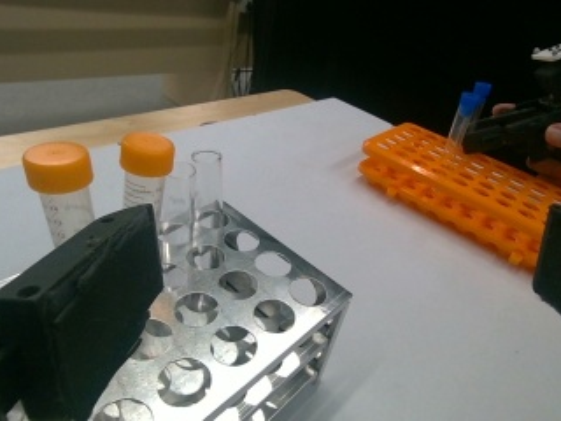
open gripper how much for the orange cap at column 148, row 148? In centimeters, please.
2.0cm
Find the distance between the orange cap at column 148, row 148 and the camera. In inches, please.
5.9in
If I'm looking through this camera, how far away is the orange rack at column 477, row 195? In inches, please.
14.3in
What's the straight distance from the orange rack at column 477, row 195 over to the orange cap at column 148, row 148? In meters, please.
0.312m
